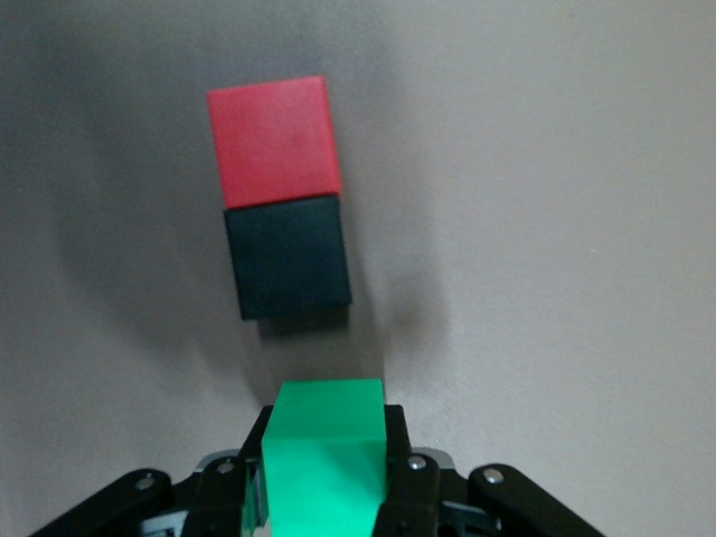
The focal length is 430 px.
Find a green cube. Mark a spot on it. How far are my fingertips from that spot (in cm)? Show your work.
Where the fingertips would meet: pixel (332, 427), depth ≈ 16.4 cm
Green cube: pixel (324, 436), depth ≈ 11.7 cm
Forward = object depth − fingertip depth = 11.7 − 16.4 = -4.7 cm
Right of the fingertips ≈ 0.1 cm
Down from the fingertips ≈ -1.5 cm
Total distance = √(forward² + right² + down²) = √((-4.7)² + 0.1² + (-1.5)²) = 4.9 cm
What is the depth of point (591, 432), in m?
0.18
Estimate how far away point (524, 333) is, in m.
0.17
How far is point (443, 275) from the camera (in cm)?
16.9
